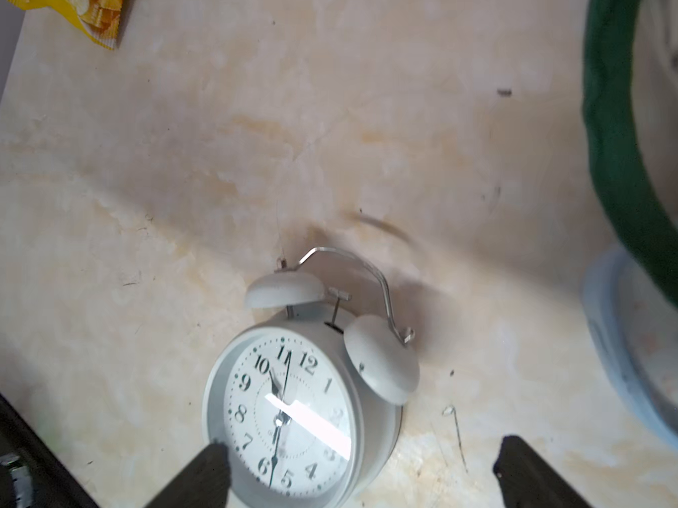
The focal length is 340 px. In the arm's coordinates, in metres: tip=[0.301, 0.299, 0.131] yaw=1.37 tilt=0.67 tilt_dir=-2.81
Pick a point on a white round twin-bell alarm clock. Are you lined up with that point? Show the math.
White round twin-bell alarm clock: at (314, 381)
Spot straight below the gripper: (440, 377)
Offset right in the picture ≈ -0.063 m
Offset up in the picture ≈ 0.000 m
Picture right, in the arm's axes = (cos(yaw), sin(yaw)) = (cos(1.37), sin(1.37)) = (0.199, 0.980)
Picture up, in the arm's axes = (-sin(yaw), cos(yaw)) = (-0.980, 0.199)
Move = offset right × picture right + offset up × picture up = -0.063 × (0.199, 0.980) + 0.000 × (-0.980, 0.199) = (-0.013, -0.062) m
Target = tip + move = (0.301, 0.299) + (-0.013, -0.062) = (0.288, 0.237) m
Distance to move = √((-0.013)² + (-0.062)²) = 0.063 m
Lined up (within 0.02 m)? 0.063 ≥ 0.02, so no
